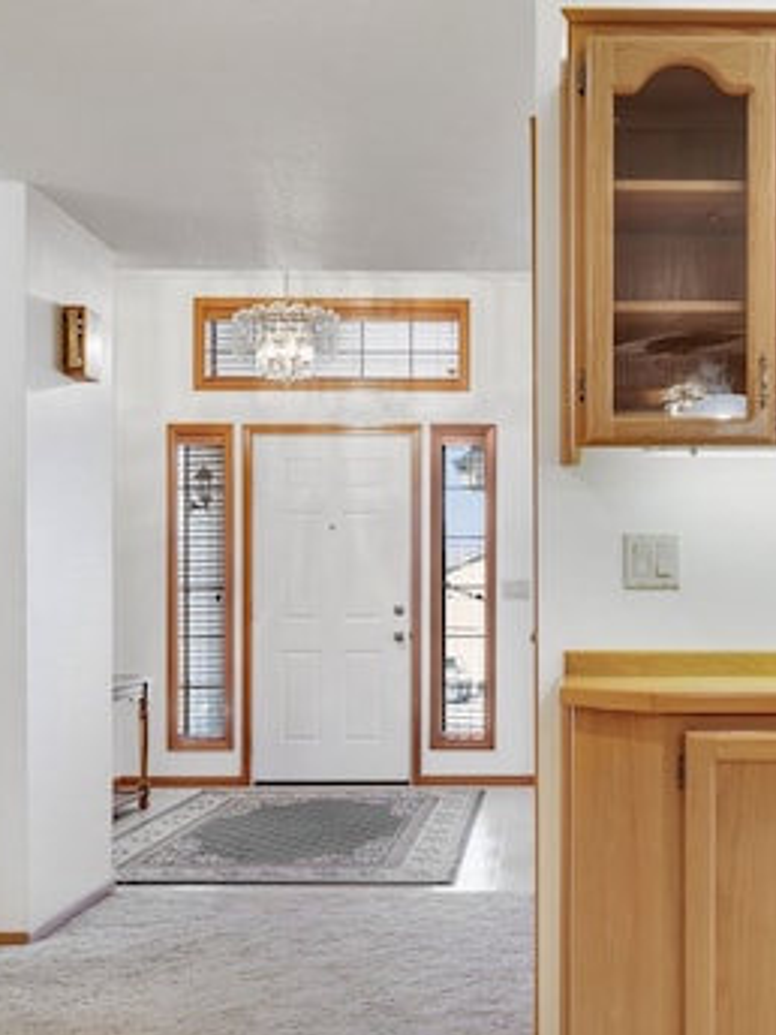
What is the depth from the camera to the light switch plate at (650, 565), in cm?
262.5
